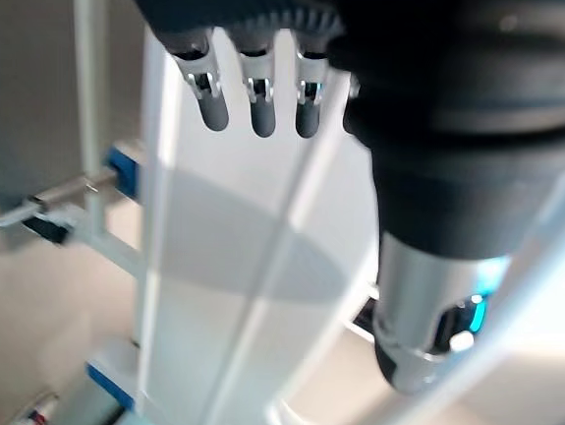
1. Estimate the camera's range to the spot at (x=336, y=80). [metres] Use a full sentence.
Relative to the camera, the spot at (x=336, y=80) sits at a depth of 0.178m.
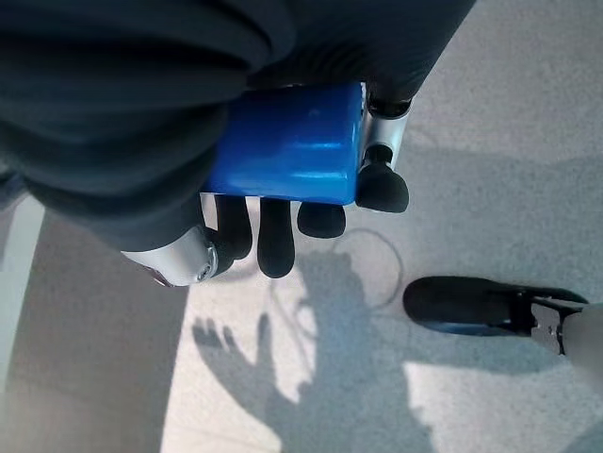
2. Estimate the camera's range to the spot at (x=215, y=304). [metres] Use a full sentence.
Relative to the camera, the spot at (x=215, y=304) sits at a depth of 0.437m.
